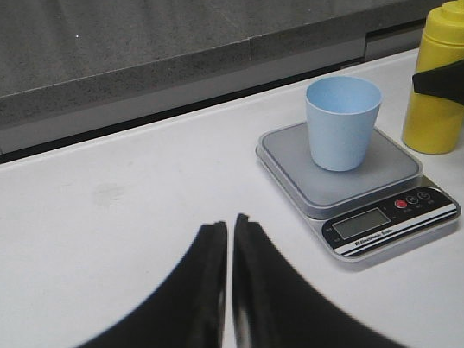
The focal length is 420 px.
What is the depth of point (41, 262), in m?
0.44
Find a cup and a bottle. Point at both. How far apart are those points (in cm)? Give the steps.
Cup: at (343, 104), depth ≈ 46.2 cm
Bottle: at (456, 27), depth ≈ 43.1 cm
Offset in the image plane ≈ 12.9 cm
Depth offset = 46.2 - 43.1 = 3.1 cm
Straight-line distance = √(offset in the image plane² + depth offset²) = √(12.9² + 3.1²) = 13.3 cm
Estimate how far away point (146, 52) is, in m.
0.61
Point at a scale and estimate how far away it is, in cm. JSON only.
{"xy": [378, 206], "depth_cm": 43.6}
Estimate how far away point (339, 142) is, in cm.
42.8
